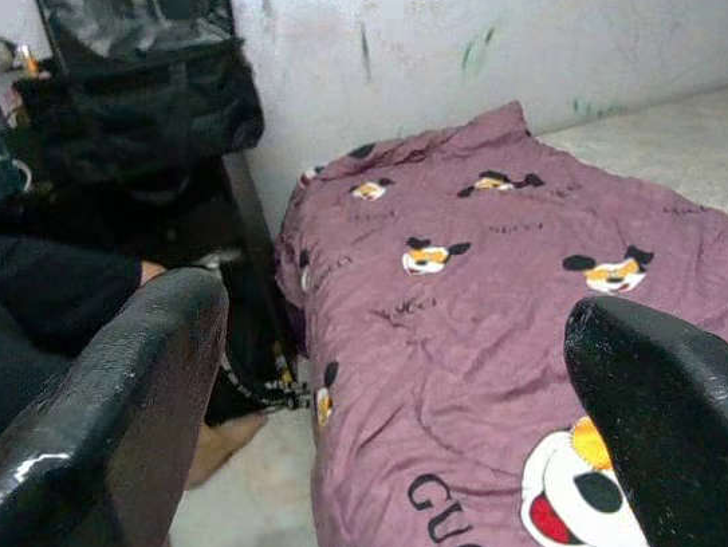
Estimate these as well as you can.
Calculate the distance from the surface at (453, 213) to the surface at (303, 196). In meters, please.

Looks like 0.476 m.

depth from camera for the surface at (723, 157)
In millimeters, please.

I'd estimate 1163 mm.

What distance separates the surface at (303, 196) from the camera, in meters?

1.457 m from the camera.

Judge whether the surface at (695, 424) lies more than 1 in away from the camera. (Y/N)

Y

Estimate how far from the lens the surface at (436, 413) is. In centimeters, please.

Around 62.8 cm.

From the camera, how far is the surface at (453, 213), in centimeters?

113.6 cm or so.

